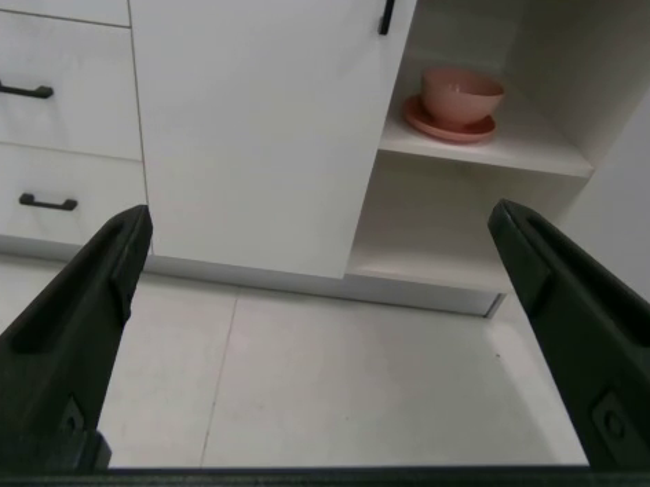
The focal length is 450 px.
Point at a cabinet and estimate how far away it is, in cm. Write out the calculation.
Location: (266, 116)
Endpoints: (142, 134), (380, 134)
Apparent span = 380 − 142 = 238 px
Real span ≈ 38.3 cm
Distance from the camera = focal length × real span / apparent span = 450 × 38.3 / 238 = 72.4 cm
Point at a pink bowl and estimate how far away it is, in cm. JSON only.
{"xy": [462, 95], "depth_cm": 74.3}
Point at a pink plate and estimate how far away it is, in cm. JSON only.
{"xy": [446, 131], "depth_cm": 76.6}
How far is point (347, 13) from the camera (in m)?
0.603
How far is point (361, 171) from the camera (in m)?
0.745
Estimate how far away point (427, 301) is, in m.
1.002
